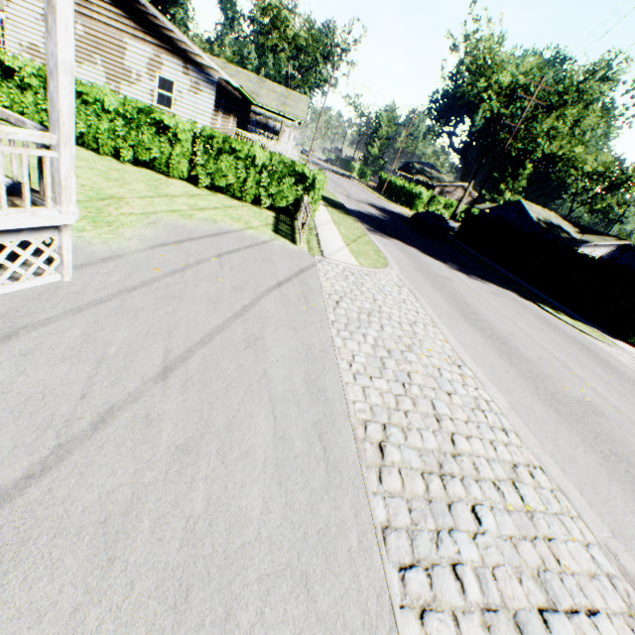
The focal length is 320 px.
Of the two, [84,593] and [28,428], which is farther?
[28,428]

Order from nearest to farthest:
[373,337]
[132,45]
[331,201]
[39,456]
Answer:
[39,456]
[373,337]
[132,45]
[331,201]

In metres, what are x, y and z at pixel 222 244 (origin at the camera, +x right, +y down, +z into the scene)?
(-2.58, -1.99, 8.66)

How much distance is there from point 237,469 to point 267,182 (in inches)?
490

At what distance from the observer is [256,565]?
264cm

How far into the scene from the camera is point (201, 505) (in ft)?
9.47

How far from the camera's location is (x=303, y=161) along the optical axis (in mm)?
57625

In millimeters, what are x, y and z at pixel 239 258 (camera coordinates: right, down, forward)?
(-2014, -1527, 8211)

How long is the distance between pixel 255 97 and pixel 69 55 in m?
27.6

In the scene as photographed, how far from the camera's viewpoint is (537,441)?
18.3ft

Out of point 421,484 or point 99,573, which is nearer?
point 99,573

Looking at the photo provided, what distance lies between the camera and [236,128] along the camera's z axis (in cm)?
2855

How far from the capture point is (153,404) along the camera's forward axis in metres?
3.62

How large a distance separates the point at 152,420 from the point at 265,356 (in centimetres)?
195

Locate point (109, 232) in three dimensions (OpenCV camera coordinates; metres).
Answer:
(-4.55, -1.86, 6.96)

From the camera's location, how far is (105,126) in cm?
1184

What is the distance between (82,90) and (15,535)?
14383mm

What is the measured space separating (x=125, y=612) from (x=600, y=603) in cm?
455

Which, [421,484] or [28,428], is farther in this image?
[421,484]

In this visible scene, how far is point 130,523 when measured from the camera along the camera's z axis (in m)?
2.59

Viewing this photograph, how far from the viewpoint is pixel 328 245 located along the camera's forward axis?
12.0m

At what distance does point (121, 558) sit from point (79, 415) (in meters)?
1.50

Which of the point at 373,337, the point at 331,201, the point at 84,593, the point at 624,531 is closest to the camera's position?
the point at 84,593
